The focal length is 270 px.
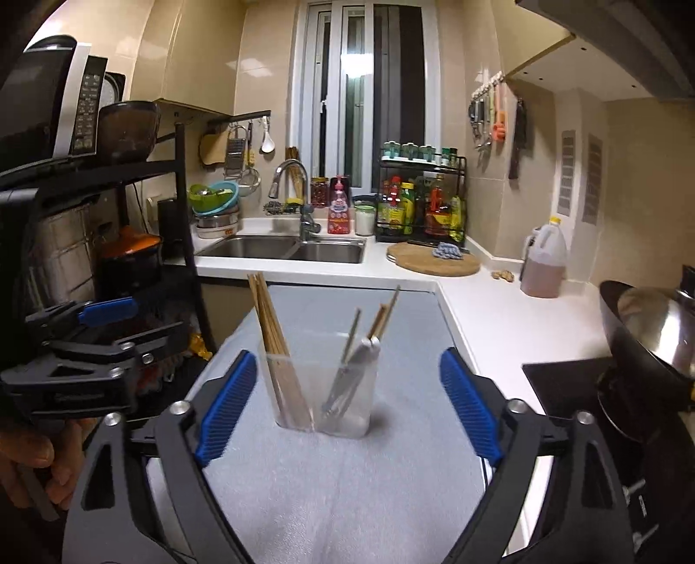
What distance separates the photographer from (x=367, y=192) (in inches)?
51.86

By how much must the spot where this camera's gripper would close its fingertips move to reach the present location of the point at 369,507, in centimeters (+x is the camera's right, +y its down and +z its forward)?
(2.6, 23.7, 11.0)

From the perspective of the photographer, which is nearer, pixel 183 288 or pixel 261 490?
pixel 261 490

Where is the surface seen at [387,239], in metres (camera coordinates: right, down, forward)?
(0.177, -0.194, 1.142)

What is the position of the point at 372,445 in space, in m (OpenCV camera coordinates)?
(0.037, 0.232, 0.332)

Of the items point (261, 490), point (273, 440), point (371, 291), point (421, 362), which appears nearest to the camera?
point (261, 490)

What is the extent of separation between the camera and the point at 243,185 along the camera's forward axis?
126.6 centimetres

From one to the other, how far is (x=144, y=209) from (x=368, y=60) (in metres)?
1.324

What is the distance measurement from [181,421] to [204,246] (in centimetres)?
120.2

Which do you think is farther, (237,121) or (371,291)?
(237,121)

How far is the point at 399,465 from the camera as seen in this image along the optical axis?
0.298m

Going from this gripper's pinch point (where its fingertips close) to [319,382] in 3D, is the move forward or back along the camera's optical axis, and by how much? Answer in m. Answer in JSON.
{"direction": "forward", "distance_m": 0.184}

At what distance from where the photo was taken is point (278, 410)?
351mm

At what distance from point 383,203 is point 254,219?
2.274 feet

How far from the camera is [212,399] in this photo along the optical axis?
0.080 m

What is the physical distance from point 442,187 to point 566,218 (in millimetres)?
573

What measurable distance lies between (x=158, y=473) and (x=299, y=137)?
147.6cm

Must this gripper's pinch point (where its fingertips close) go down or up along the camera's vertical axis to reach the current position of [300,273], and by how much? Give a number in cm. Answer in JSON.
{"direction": "up", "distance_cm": 7.0}

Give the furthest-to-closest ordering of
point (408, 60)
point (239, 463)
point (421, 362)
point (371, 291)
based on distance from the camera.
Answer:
1. point (408, 60)
2. point (371, 291)
3. point (421, 362)
4. point (239, 463)

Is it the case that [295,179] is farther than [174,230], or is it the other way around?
[295,179]

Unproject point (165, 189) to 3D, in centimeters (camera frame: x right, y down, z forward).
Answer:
(-86.3, -45.0, 99.5)

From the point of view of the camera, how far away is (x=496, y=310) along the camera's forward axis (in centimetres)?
59.3

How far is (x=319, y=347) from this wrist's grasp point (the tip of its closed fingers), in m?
0.216

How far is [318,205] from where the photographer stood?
128.9 centimetres

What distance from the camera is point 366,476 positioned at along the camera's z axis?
284 mm

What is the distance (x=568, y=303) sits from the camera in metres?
0.622

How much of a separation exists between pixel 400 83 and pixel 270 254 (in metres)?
1.110
